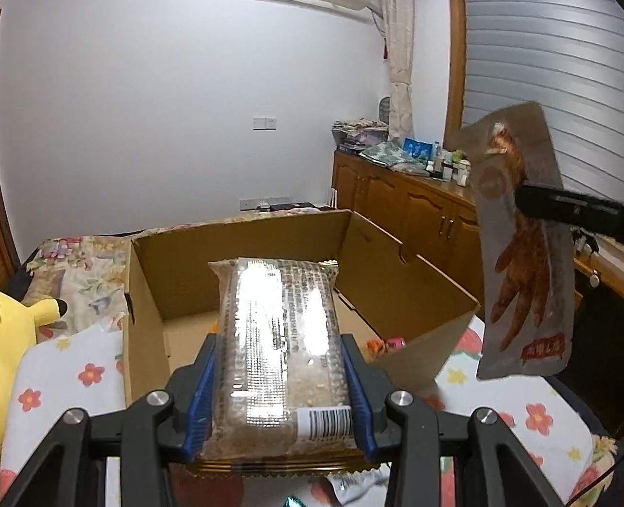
**Question:** So how far away from us is the spot at pixel <180, 234> in this picture?
**Answer:** 30.9 centimeters.

**Question:** Distance from the floral sheet located at <58, 379> to the cardboard box located at <385, 244>?
**Answer:** 43.3 centimeters.

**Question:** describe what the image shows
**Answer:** A gripper holds a clear plastic food package in front of an open cardboard box on a floral-covered surface, with another arm holding a snack packet with a chicken foot pictured on it at the right and wooden cabinets behind.

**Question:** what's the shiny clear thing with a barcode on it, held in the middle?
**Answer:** It's a sealed plastic food package.

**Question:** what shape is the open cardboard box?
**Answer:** It's rectangular.

